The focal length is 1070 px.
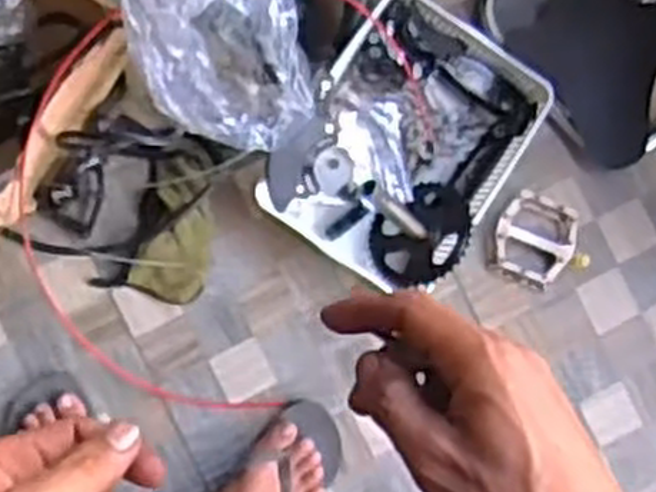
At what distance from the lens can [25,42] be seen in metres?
1.289

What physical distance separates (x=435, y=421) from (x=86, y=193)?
97.0cm

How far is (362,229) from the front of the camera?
135.6 centimetres

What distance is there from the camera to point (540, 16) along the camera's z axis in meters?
1.392

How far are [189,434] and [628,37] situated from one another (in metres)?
0.762

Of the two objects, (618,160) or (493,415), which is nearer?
(493,415)

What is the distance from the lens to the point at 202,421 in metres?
1.360

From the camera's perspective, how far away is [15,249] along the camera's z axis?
1.318 metres

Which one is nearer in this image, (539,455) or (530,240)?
(539,455)

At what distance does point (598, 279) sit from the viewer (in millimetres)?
1399

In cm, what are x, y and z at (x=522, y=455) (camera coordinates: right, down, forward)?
(7.5, 8.1, 41.7)

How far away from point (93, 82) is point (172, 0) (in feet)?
0.691

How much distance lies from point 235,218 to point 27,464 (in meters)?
0.893

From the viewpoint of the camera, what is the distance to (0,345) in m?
1.342

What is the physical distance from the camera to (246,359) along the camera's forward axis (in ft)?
4.463

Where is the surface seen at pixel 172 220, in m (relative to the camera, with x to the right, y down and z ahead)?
(-0.192, -0.031, 1.329)

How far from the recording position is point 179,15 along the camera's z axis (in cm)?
112.9

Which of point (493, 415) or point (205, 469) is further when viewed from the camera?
point (205, 469)

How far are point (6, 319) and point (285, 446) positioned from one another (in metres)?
0.380

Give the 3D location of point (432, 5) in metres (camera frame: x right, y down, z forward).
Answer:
(0.130, -0.301, 1.324)

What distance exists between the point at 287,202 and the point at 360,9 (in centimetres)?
25.1
